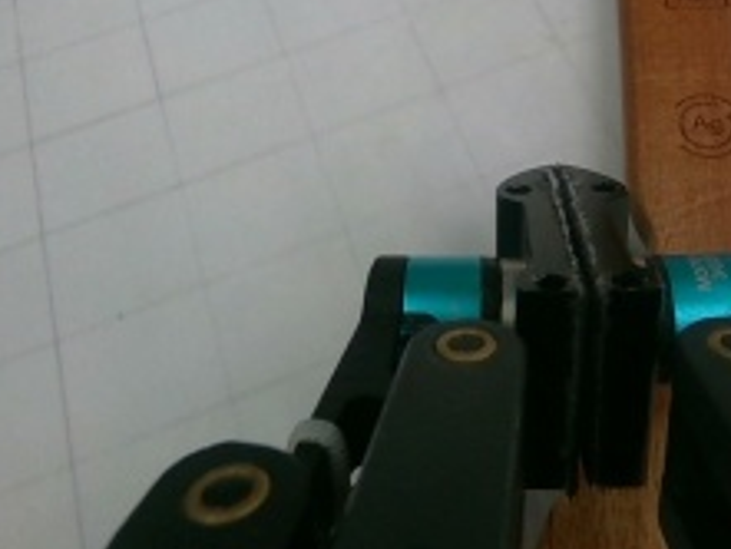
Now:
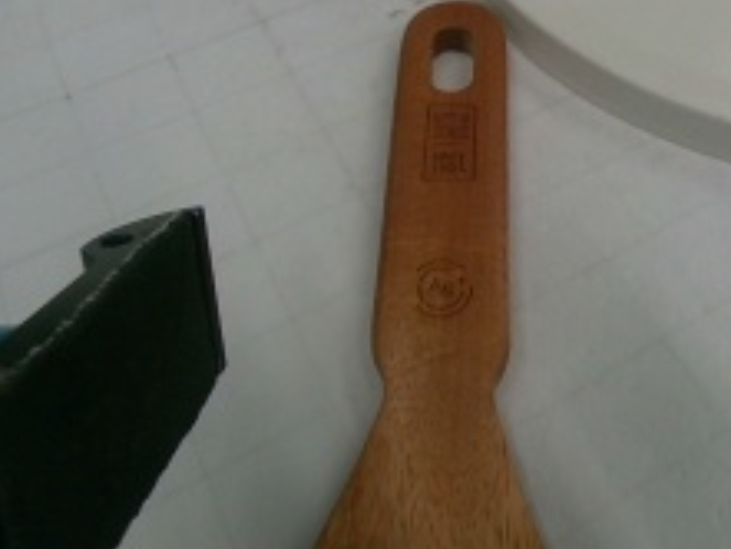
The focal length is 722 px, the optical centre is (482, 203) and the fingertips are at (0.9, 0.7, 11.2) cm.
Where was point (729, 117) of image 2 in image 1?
out of view
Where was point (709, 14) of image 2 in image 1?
out of view
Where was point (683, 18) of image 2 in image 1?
out of view
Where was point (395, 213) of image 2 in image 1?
[638, 44]
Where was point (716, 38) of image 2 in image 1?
out of view
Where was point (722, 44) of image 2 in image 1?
out of view
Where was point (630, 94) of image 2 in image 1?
out of view
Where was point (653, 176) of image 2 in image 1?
out of view
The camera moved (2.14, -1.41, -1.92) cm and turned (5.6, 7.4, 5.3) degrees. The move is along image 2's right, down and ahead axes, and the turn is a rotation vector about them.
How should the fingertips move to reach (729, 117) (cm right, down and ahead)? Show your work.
Match in image 1: out of view, so can't triangulate
Depth by eye: about 15.2 cm
Right of the camera = (x - centre x) * depth / focal length = (729 - 482) * 15.2 / 722 = 5.2 cm
Down from the camera = (y - centre y) * depth / focal length = (117 - 203) * 15.2 / 722 = -1.8 cm
Offset = (right, down, depth) - fingertips = (5.2, -1.8, 15.2) - (0.9, 0.7, 11.2) = (4.3, -2.5, 4.0) cm
Between the fingers? no
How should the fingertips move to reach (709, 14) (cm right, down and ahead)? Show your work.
Match in image 1: out of view, so can't triangulate
Depth by eye: about 16.8 cm
Right of the camera = (x - centre x) * depth / focal length = (709 - 482) * 16.8 / 722 = 5.3 cm
Down from the camera = (y - centre y) * depth / focal length = (14 - 203) * 16.8 / 722 = -4.4 cm
Offset = (right, down, depth) - fingertips = (5.3, -4.4, 16.8) - (0.9, 0.7, 11.2) = (4.4, -5.1, 5.6) cm
Between the fingers? no
